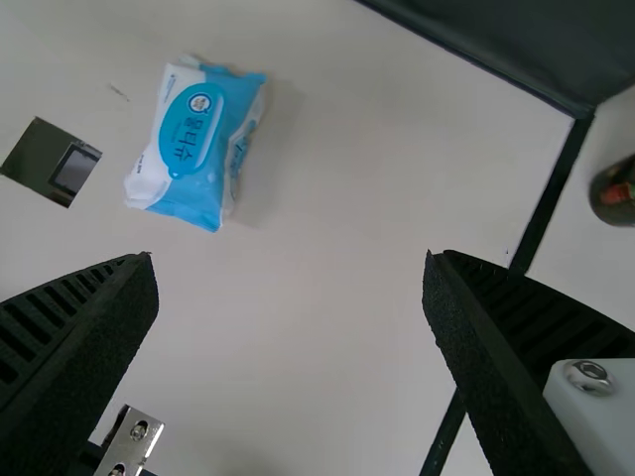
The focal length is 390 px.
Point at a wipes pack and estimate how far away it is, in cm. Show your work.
Location: (193, 144)
Opposite edges: (152, 127), (244, 155)
Span in the image = sqrt((244 - 152)^2 + (155 - 127)^2) = 96 px
True span ≈ 7.9 cm
Distance from the camera = focal length * true span / span in the image = 390 * 7.9 / 96 = 32.1 cm
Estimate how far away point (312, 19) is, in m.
0.384
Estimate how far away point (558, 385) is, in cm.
6.1
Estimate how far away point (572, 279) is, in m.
0.377
